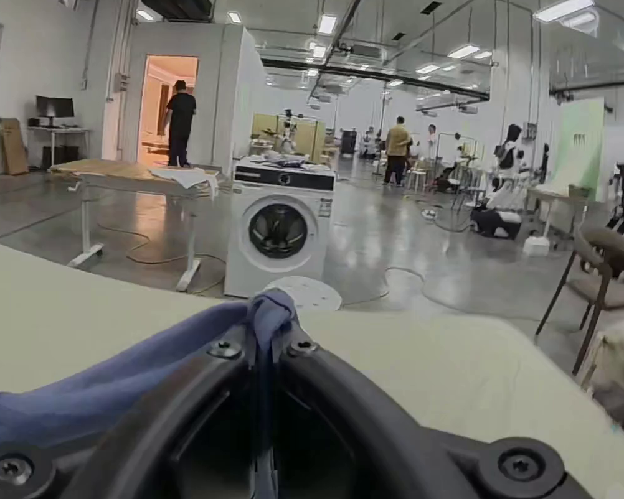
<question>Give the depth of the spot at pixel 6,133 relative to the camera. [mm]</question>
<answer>3795</answer>
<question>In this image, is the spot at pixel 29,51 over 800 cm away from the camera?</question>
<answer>No</answer>
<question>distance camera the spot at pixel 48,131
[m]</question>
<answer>4.583</answer>
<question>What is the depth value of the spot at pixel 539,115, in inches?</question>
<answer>232.3</answer>
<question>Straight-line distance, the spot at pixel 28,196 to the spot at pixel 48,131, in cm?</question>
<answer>210.5</answer>
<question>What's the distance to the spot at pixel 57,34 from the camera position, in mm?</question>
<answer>4309</answer>
